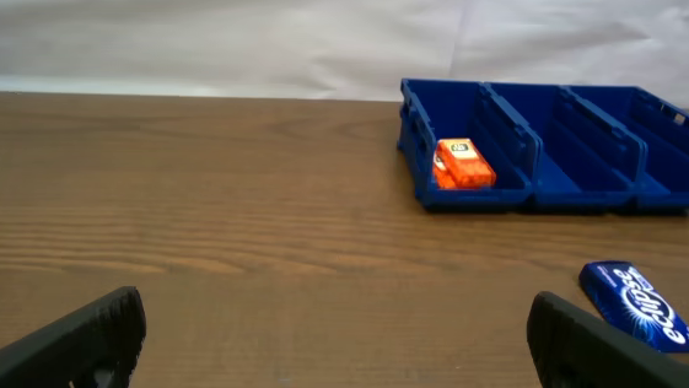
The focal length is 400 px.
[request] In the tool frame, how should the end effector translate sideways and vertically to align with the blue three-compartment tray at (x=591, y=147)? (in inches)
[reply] 10.2 in to the right and 3.7 in down
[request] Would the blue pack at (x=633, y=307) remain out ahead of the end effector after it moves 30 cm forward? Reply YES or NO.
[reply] NO
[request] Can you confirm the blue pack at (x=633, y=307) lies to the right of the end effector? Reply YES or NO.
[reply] YES
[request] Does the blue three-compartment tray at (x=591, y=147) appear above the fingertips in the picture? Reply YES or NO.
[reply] YES
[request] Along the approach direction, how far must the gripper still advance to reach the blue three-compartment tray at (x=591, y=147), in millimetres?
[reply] 333 mm
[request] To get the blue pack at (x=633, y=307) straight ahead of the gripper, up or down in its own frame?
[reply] down
